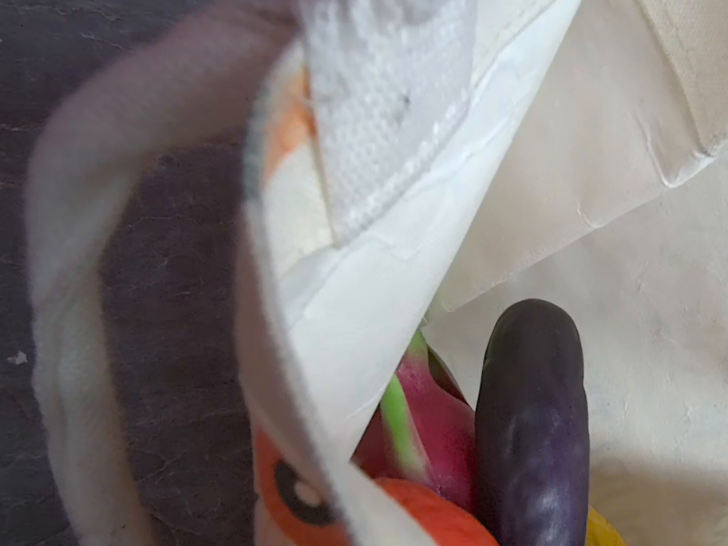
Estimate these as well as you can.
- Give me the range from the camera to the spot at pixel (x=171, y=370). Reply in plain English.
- The camera sees the spot at pixel (x=171, y=370) at a depth of 31.7 centimeters.
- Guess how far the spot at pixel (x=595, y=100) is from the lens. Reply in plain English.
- Relative to the camera, the spot at pixel (x=595, y=100) sits at a depth of 15.8 centimeters.
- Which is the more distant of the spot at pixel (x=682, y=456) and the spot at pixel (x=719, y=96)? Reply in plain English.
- For the spot at pixel (x=682, y=456) versus the spot at pixel (x=719, y=96), the deeper object is the spot at pixel (x=682, y=456).
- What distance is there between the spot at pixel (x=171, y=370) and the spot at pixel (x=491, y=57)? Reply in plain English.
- The direct distance between the spot at pixel (x=171, y=370) and the spot at pixel (x=491, y=57) works out to 27.1 centimeters.
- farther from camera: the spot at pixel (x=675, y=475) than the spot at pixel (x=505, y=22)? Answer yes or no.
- Yes
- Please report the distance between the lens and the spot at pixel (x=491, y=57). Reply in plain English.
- The spot at pixel (x=491, y=57) appears at a camera distance of 8.5 centimeters.
